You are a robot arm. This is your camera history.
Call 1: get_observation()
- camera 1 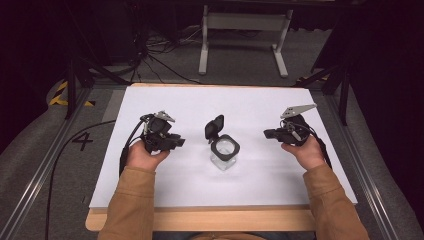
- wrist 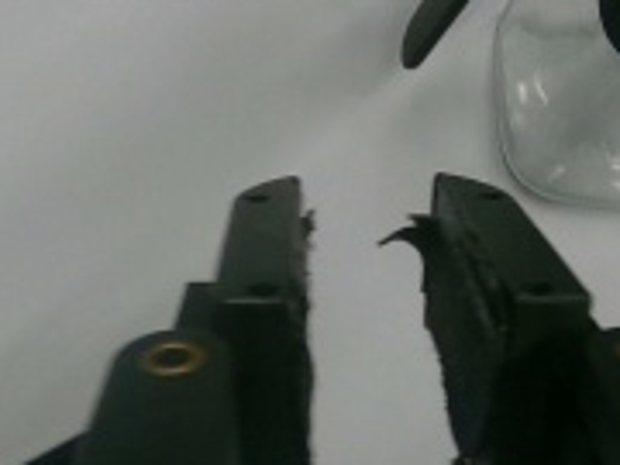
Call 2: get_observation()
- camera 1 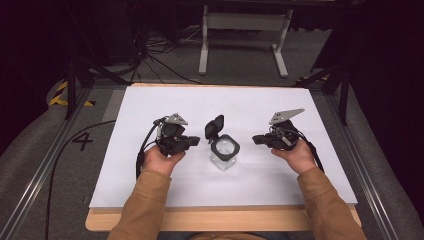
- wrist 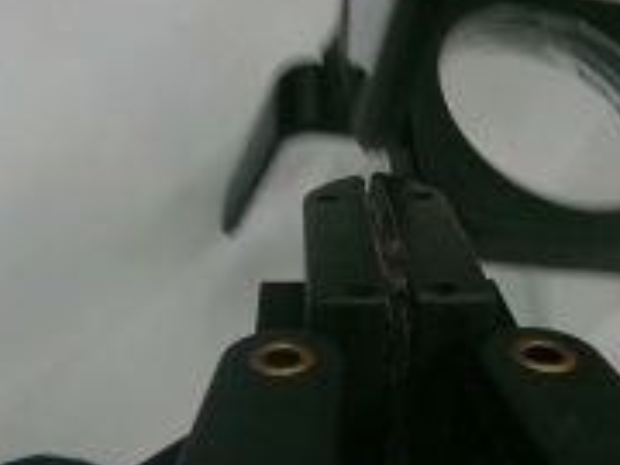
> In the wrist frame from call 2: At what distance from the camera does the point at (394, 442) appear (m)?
0.088m.
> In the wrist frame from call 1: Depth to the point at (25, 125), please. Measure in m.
0.211m.
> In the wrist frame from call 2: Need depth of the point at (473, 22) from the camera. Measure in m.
0.178m.
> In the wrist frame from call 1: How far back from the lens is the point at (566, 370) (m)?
0.079m.
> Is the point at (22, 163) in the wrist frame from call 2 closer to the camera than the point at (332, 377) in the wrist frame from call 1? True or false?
False.
